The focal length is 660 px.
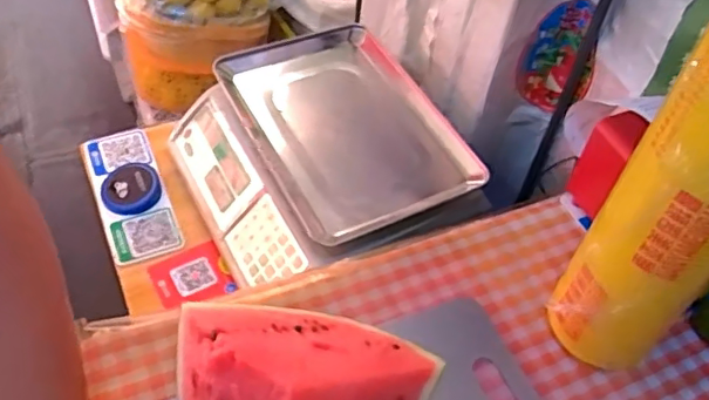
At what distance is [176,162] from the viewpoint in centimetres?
90.7

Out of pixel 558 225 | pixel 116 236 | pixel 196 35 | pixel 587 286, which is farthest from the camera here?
pixel 196 35

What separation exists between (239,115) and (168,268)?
21.4cm

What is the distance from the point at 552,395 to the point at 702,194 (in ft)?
0.79

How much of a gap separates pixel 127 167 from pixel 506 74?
0.52 m

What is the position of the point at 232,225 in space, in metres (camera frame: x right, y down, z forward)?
(-0.149, 0.031, 0.802)

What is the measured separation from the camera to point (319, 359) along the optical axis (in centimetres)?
45.9

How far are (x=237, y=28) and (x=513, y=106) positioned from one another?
659 millimetres

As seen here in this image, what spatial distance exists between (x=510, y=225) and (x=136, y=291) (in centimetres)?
44.6

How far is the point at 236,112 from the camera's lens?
33.94 inches

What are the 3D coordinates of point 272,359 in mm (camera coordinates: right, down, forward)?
(-55, 106, 438)

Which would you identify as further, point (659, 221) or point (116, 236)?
point (116, 236)

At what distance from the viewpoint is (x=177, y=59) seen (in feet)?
4.29

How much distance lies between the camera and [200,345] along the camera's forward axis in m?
0.48

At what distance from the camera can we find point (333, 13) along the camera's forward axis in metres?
1.24

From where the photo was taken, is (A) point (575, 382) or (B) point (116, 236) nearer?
(A) point (575, 382)

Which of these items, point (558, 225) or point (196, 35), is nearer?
point (558, 225)

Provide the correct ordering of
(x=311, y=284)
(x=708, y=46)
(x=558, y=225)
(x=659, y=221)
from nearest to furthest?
1. (x=708, y=46)
2. (x=659, y=221)
3. (x=311, y=284)
4. (x=558, y=225)

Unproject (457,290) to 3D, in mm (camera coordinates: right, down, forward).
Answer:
(100, 88, 637)

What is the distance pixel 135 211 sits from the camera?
34.22 inches

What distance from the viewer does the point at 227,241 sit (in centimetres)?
80.0

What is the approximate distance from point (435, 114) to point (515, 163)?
0.19 meters

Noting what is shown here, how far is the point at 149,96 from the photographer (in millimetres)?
1425
